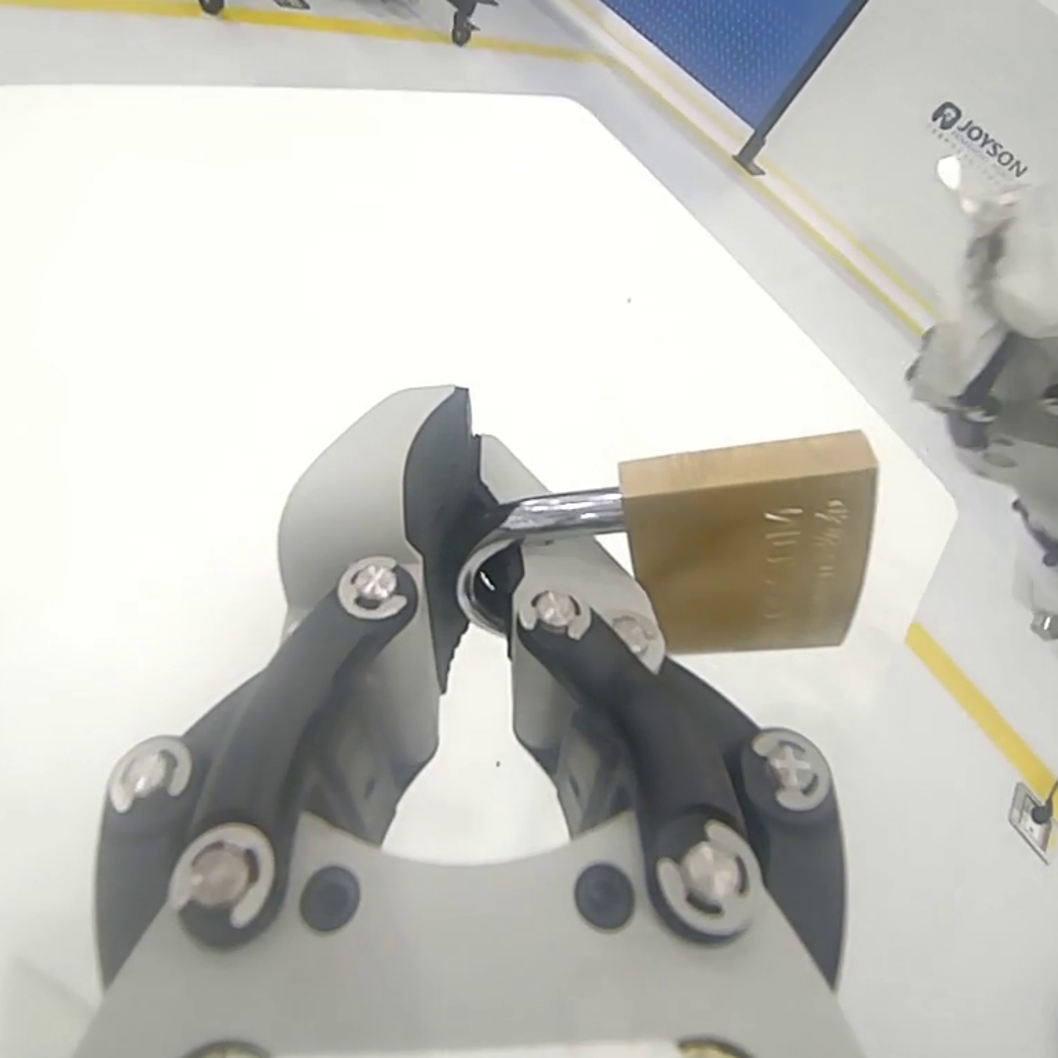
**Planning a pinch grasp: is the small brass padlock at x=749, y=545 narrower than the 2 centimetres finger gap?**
No.

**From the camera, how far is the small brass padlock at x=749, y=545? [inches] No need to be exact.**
Estimated at 4 inches.

